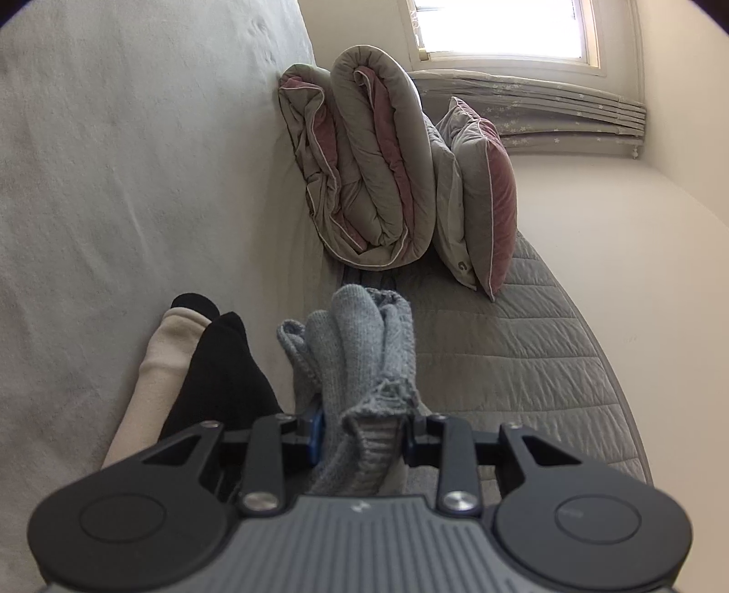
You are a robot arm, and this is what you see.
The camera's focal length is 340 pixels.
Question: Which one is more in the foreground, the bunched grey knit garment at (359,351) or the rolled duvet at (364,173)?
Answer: the bunched grey knit garment

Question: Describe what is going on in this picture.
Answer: A gripper is holding a bunched piece of grey fabric above a bed or similar surface covered in grey cloth. Black and cream fabric items lie beside it. Rolled grey and pink bedding and a cushion sit further back, below a bright window.

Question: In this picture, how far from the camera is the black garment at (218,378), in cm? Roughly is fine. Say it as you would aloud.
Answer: eighteen centimetres

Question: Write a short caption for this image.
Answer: Gripper picking up fabric on a bed

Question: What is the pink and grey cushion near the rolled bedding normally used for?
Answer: Resting or leaning on

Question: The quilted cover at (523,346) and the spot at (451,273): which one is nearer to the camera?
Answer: the quilted cover at (523,346)

